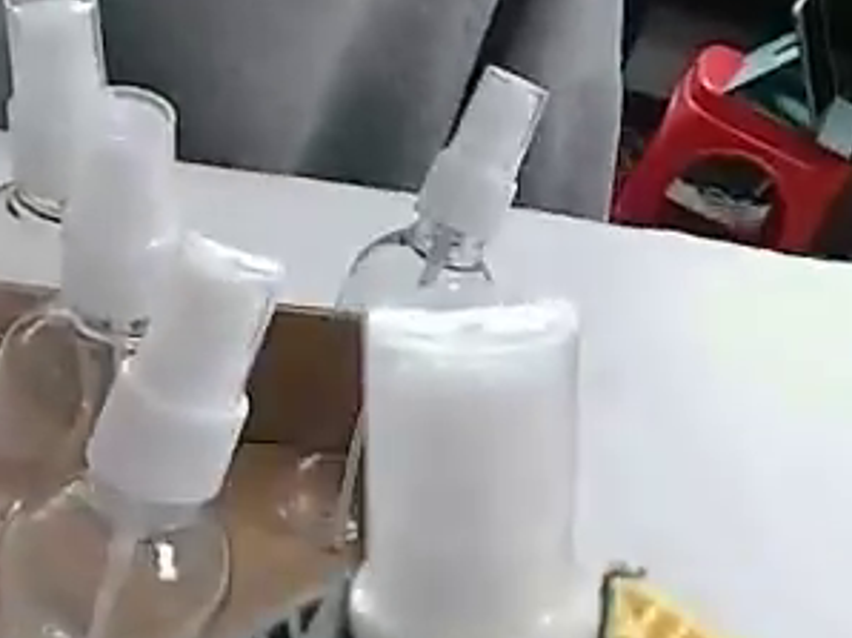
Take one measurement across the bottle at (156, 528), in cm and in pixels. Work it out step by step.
Actual size ≈ 3.3 cm
Endpoints: (42, 503), (227, 544)
Apparent size = sqrt((227 - 42)^2 + (544 - 503)^2) = 189 px
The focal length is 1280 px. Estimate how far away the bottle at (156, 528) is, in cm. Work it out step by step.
Distance = focal length * actual size / apparent size = 1280 * 3.3 / 189 = 22.3 cm
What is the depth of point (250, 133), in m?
0.555
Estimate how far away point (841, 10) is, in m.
1.970
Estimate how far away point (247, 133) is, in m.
0.554
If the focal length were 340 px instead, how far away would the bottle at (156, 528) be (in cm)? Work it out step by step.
Distance = focal length * actual size / apparent size = 340 * 3.3 / 189 = 5.9 cm
